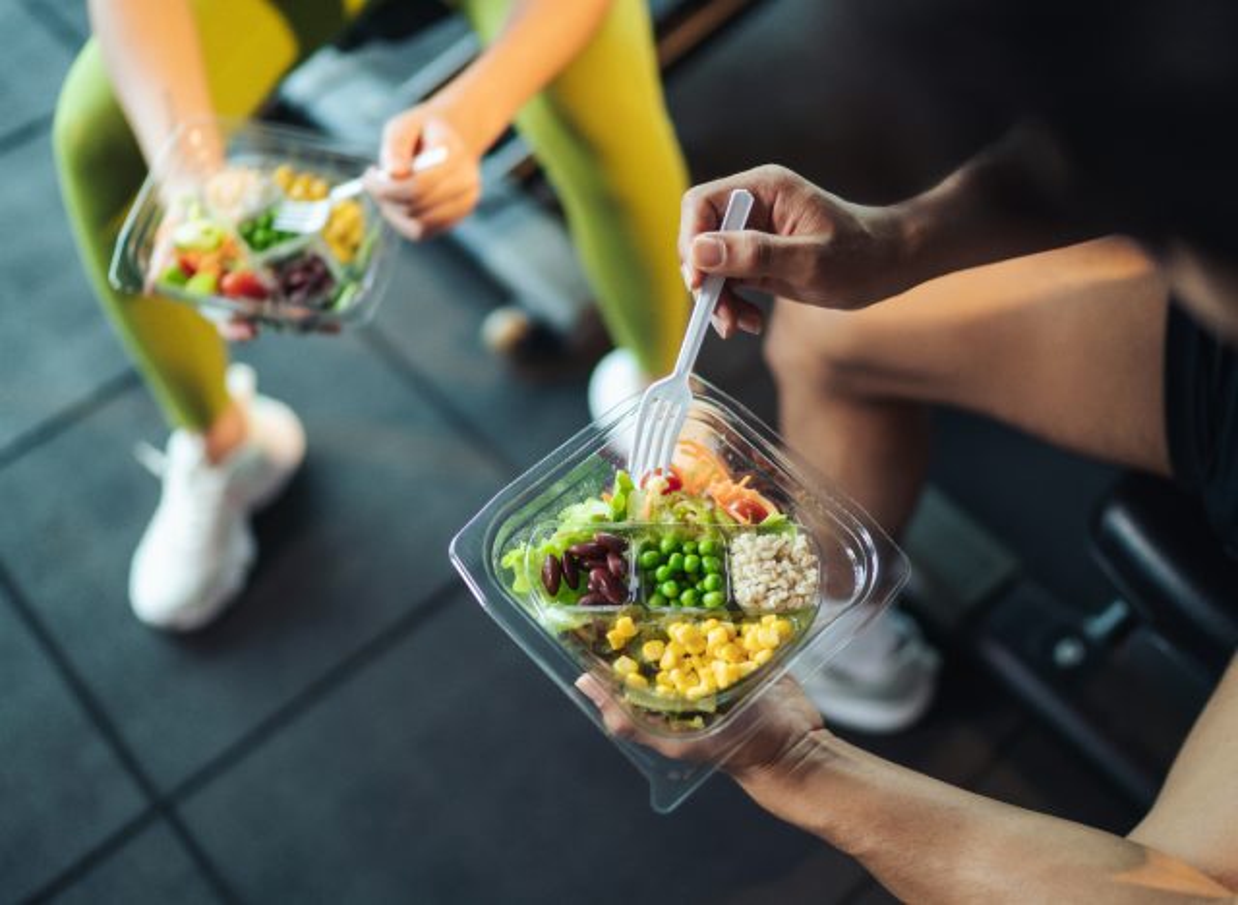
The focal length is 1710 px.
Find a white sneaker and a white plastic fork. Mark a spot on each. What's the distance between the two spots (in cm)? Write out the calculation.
White sneaker: pixel (211, 513), depth ≈ 133.7 cm
White plastic fork: pixel (677, 387), depth ≈ 89.3 cm
Difference in the image plane ≈ 35.9 cm
Depth difference = 133.7 - 89.3 = 44.4 cm
Total distance = sqrt(difference in the image plane^2 + depth difference^2) = sqrt(35.9^2 + 44.4^2) = 57.1 cm
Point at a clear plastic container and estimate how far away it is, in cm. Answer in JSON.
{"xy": [583, 629], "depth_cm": 86.0}
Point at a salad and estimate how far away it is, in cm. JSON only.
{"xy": [672, 586], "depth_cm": 85.6}
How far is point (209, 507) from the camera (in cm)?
133.6
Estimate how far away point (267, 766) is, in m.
1.28
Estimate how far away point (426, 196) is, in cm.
102.6
